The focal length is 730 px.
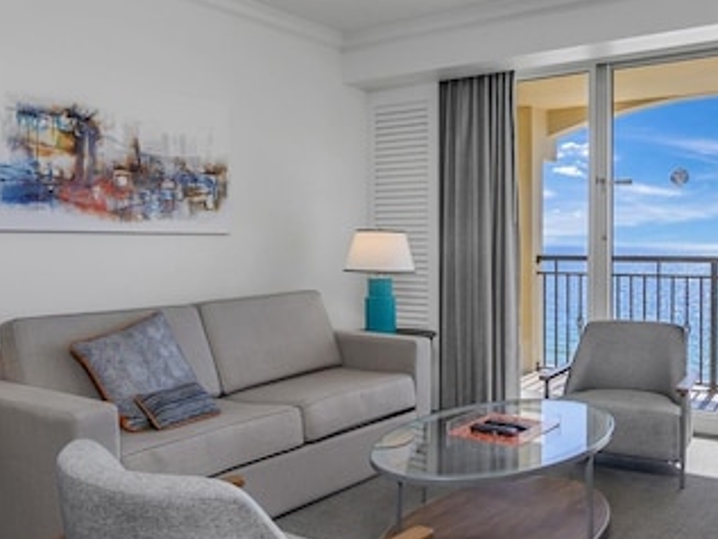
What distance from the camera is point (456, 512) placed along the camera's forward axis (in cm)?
296

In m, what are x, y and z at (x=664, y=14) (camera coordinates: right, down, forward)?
(1.67, -1.39, 3.79)

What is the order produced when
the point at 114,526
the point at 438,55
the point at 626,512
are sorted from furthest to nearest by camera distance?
the point at 438,55 > the point at 626,512 > the point at 114,526

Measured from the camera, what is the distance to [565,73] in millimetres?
4737

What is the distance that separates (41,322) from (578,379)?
8.88ft

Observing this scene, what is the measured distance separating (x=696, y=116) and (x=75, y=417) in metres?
4.02

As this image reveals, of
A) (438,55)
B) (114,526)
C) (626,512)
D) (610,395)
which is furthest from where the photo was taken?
(438,55)

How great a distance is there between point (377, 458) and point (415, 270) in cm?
262

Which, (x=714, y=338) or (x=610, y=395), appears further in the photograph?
(x=714, y=338)

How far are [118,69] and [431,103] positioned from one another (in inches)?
86.0

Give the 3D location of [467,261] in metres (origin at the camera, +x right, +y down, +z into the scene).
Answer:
(0.76, -0.06, 4.97)

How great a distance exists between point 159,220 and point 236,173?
0.64 m

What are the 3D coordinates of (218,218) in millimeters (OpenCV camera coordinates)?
(-819, -306, 4367)

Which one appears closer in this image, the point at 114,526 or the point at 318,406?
the point at 114,526

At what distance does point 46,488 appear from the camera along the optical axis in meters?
2.60

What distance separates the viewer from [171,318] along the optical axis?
372cm

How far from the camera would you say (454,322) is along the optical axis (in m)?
5.05

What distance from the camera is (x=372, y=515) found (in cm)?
325

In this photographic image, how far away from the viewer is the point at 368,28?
4998mm

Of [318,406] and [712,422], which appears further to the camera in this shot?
[712,422]

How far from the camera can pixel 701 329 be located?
4.91 meters

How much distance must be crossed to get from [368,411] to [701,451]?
193cm

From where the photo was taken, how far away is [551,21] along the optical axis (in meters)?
4.22
